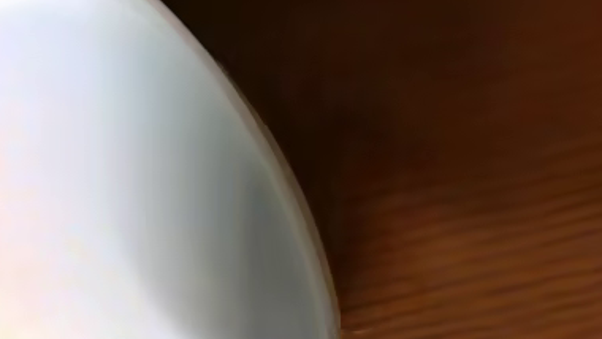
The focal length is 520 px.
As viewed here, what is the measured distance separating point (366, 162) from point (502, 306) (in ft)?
0.206

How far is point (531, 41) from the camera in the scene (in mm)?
152

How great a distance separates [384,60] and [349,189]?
4.0 cm

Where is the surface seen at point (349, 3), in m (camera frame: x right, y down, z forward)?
(0.015, -0.049, 0.157)

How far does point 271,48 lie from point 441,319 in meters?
0.099

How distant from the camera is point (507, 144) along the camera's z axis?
0.154 m

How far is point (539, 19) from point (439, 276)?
0.083 metres

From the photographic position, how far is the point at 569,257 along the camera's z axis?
0.153 meters

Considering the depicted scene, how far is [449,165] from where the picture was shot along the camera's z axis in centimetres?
15.6

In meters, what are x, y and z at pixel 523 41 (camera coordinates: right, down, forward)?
(0.067, -0.038, 0.153)

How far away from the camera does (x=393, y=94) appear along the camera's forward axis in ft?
0.514

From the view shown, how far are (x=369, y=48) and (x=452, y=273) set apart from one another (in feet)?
0.242

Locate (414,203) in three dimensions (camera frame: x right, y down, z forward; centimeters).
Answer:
(3.5, 1.1, 15.7)

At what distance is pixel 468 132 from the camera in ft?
0.508

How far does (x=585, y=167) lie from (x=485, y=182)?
1.22 inches

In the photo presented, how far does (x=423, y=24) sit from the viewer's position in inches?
6.11

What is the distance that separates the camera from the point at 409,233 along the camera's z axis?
0.517ft

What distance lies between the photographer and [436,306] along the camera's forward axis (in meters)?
0.157
